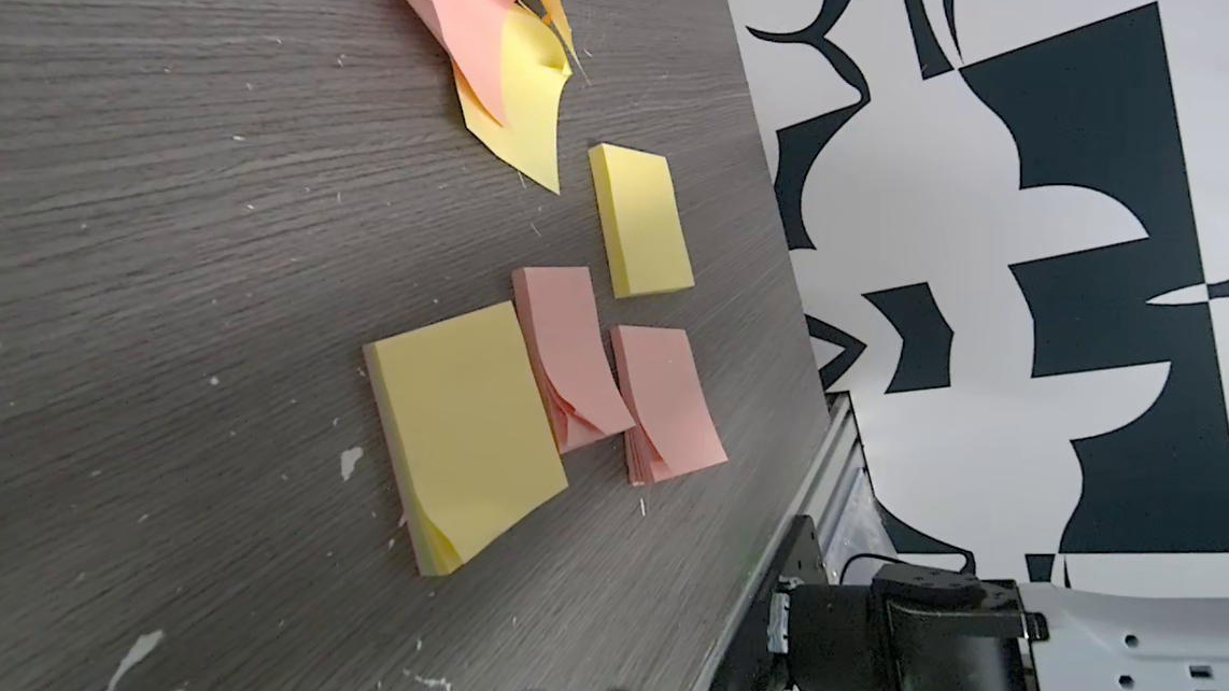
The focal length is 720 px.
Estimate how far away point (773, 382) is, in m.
0.565
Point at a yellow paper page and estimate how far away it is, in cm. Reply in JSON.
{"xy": [460, 402], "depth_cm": 26.1}
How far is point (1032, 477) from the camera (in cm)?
67.2
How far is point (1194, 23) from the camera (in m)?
0.539
